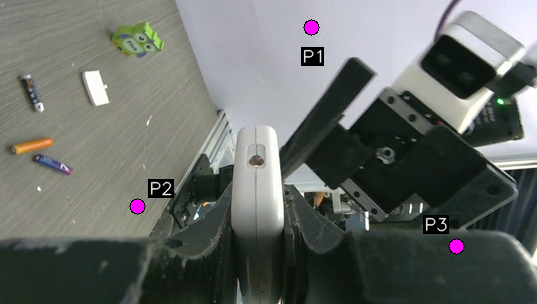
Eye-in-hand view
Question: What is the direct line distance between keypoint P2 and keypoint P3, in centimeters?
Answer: approx. 52.1 centimeters

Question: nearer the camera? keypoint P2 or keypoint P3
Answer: keypoint P3

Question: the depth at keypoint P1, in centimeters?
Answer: approx. 71.9 centimeters

